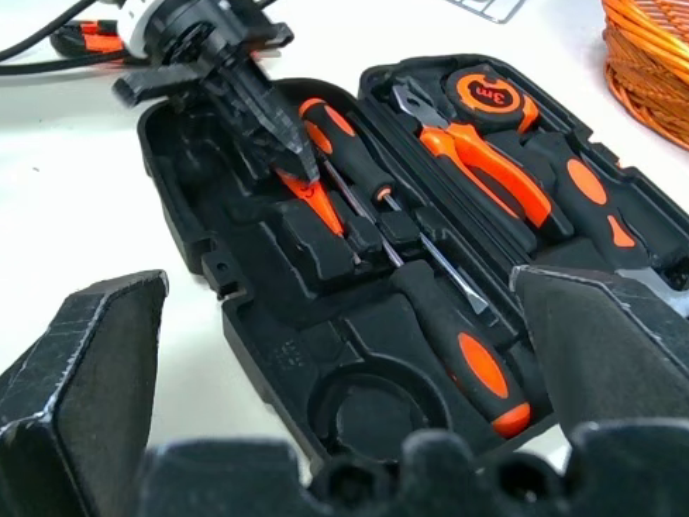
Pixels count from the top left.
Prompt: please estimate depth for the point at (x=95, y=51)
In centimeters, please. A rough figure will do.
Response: About 34 cm

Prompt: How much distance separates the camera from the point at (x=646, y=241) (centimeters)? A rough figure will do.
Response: About 31 cm

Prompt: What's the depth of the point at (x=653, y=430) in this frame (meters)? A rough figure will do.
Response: About 0.06 m

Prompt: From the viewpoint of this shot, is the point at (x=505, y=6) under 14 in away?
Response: Nope

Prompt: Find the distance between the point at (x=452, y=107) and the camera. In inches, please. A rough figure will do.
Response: About 14 in

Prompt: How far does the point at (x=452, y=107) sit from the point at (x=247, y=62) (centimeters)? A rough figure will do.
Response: About 15 cm

